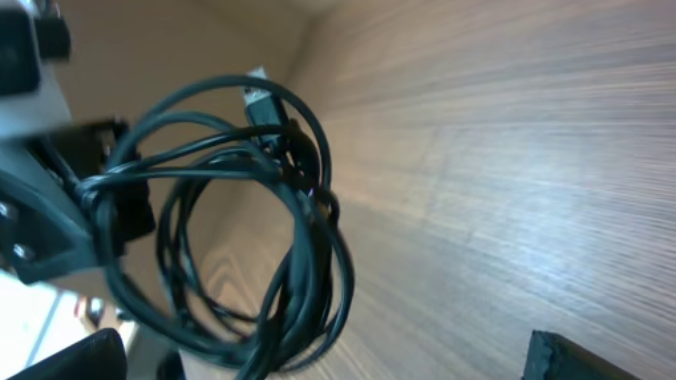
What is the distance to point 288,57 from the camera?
39.05 inches

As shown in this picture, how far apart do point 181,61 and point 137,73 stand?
0.091 metres

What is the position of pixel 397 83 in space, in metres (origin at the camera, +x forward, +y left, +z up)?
(0.546, -0.076, 0.135)

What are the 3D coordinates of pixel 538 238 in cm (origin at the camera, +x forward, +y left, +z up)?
(29.8, -13.9, -3.4)

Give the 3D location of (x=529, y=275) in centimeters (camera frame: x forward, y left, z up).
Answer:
(29.3, -13.0, -5.8)

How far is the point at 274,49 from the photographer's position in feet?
3.203

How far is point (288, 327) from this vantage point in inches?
5.91

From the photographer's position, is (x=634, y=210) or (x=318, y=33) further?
(x=318, y=33)

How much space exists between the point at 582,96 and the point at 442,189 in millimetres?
135

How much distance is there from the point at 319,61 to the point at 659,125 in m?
0.648

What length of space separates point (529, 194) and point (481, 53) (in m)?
0.177

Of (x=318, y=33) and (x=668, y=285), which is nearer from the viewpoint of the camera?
(x=668, y=285)

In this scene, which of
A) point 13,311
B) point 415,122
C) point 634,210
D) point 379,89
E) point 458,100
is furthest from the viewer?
point 13,311

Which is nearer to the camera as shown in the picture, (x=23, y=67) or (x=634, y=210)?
(x=23, y=67)

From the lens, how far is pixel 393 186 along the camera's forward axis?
0.463 meters

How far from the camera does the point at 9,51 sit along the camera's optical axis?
0.608 ft

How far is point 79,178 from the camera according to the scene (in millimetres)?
179

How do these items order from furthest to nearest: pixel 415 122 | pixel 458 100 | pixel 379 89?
1. pixel 379 89
2. pixel 415 122
3. pixel 458 100

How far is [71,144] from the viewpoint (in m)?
0.196

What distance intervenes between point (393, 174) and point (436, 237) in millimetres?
111

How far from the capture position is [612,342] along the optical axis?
235mm

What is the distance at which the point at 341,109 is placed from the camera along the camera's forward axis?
0.654m

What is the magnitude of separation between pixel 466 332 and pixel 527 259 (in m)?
0.070
